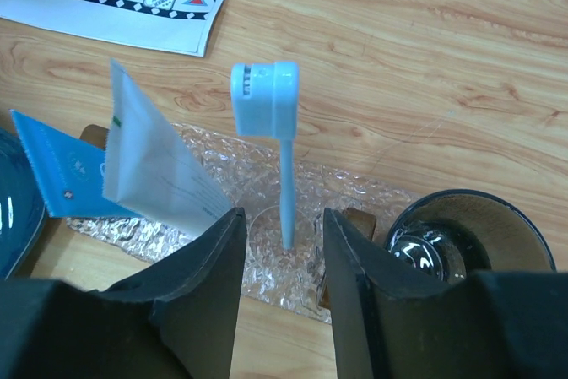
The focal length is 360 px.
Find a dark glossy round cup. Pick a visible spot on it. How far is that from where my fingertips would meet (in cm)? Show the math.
Where the fingertips would meet: at (270, 218), depth ~ 14.9 cm
Dark glossy round cup: at (461, 233), depth ~ 21.7 cm
Forward = object depth - fingertip depth = 21.7 - 14.9 = 6.8 cm
Right of the fingertips ~ 11.2 cm
Down from the fingertips ~ 1.8 cm
Straight-line distance = sqrt(forward**2 + right**2 + down**2) = sqrt(6.8**2 + 11.2**2 + 1.8**2) = 13.2 cm
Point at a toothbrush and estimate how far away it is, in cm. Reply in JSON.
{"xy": [265, 83], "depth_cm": 11.0}
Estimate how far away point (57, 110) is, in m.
0.32
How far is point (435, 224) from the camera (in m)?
0.22
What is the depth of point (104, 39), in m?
0.33
